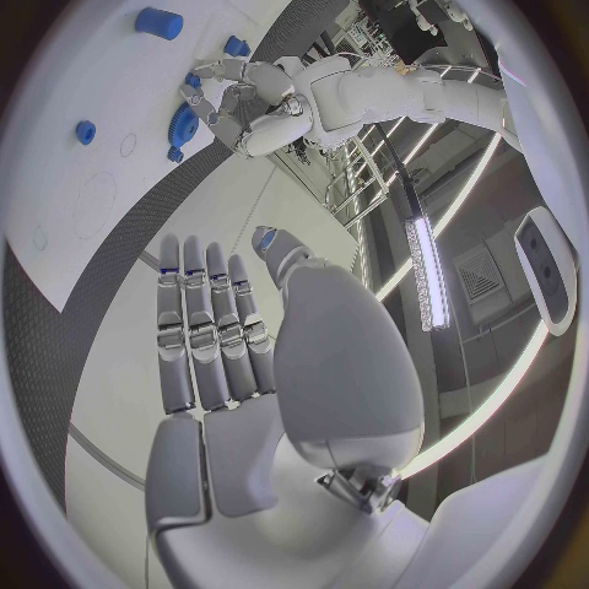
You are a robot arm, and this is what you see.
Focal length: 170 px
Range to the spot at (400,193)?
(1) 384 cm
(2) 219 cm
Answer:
2
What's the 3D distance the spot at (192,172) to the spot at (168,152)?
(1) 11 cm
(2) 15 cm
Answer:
2
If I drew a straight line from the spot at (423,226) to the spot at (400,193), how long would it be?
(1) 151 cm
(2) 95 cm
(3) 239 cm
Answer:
3
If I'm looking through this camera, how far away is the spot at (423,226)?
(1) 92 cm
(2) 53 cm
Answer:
2
